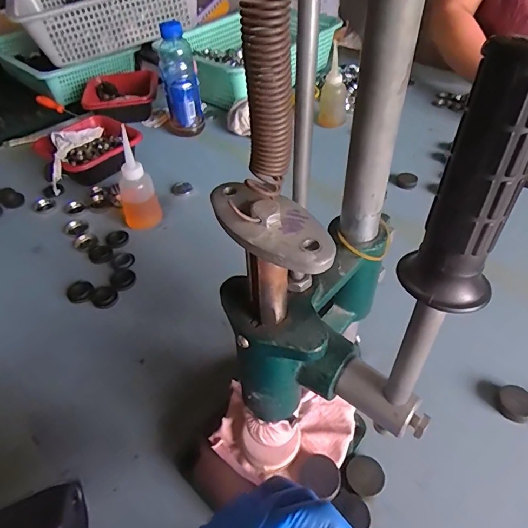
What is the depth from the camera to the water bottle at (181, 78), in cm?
77.1
